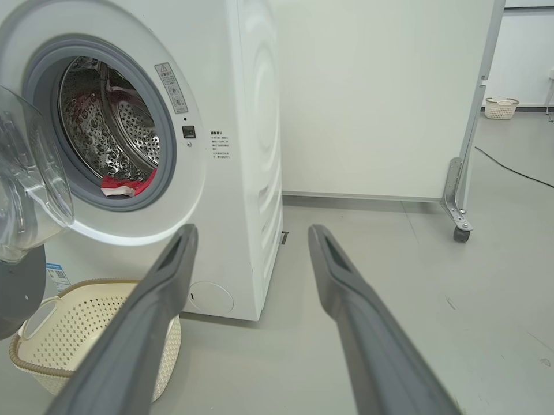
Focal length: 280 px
which farther the spot at (513, 236) vs the spot at (506, 33) = The spot at (506, 33).
which farther the spot at (374, 36) vs the spot at (440, 355) = The spot at (374, 36).
distance between the spot at (526, 398) and the spot at (506, 33) = 2761 millimeters.
